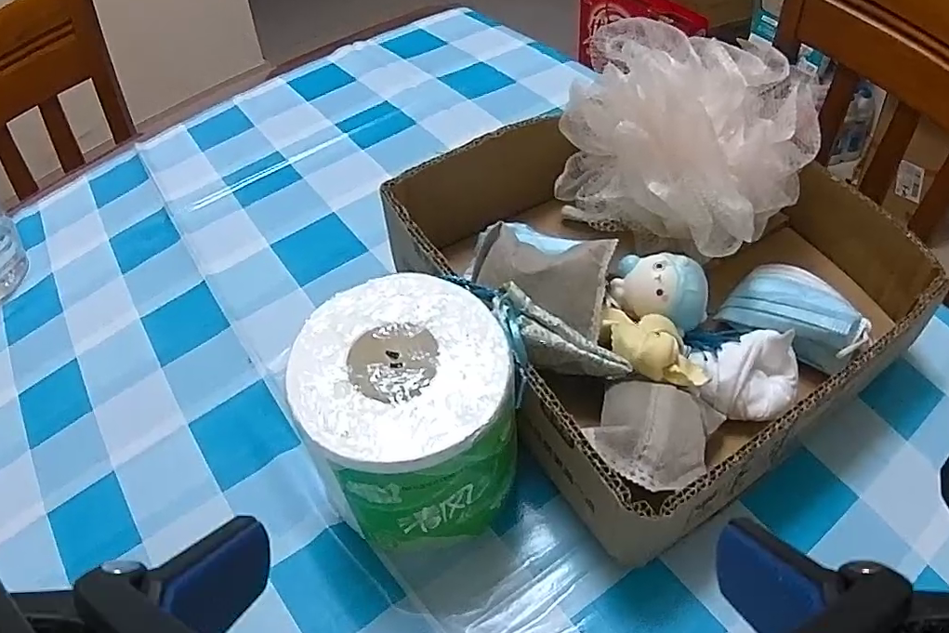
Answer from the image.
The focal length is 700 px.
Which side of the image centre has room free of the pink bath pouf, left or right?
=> Left
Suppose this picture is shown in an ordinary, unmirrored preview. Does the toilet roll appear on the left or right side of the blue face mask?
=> Left
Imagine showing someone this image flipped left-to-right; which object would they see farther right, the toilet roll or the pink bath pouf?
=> The toilet roll
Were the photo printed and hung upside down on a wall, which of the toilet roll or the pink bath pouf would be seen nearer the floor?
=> The pink bath pouf
